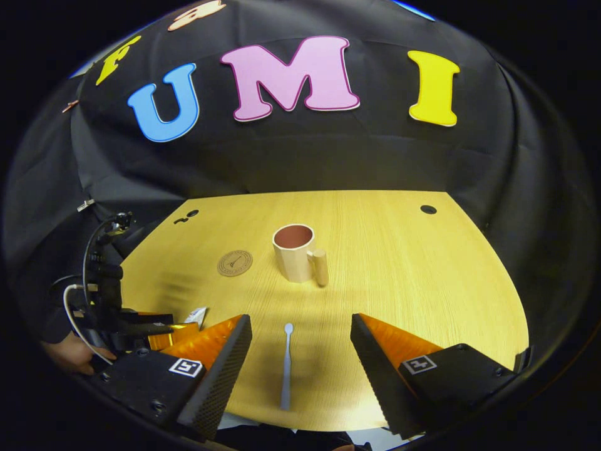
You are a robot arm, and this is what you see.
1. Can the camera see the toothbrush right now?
yes
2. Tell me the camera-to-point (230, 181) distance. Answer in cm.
approx. 69.4 cm
